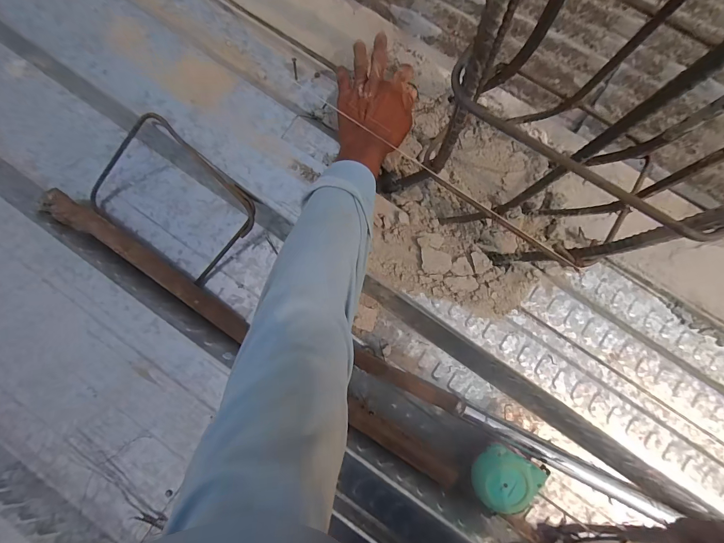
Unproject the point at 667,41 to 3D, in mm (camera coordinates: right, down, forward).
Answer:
(845, -636, 963)

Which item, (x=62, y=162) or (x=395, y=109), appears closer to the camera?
(x=395, y=109)

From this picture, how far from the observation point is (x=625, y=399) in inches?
17.47

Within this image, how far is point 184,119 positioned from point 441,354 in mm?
495

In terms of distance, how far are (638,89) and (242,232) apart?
1105mm

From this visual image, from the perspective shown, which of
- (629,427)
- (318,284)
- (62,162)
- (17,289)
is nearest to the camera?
(318,284)

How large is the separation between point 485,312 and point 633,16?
111.8 centimetres

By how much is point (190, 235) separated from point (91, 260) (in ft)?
0.434

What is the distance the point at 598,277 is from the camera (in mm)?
514

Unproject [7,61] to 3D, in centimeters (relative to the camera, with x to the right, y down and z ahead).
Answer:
(-58.0, -34.4, 57.0)

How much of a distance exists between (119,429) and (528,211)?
672 mm

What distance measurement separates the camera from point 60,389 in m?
0.516

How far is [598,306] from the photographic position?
1.668ft

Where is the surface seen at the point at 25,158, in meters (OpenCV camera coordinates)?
(-0.534, -0.179, 0.552)

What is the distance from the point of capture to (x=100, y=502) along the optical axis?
0.496 metres

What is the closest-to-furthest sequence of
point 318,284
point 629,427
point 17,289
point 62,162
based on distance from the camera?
point 318,284
point 629,427
point 17,289
point 62,162

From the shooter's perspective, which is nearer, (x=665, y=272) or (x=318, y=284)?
(x=318, y=284)

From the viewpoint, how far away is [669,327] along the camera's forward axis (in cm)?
50.5

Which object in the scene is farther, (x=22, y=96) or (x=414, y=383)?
(x=22, y=96)

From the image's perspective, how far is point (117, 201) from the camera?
0.536 meters

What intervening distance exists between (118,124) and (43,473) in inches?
20.79

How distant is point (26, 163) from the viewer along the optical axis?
551 mm

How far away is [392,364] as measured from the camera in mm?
501
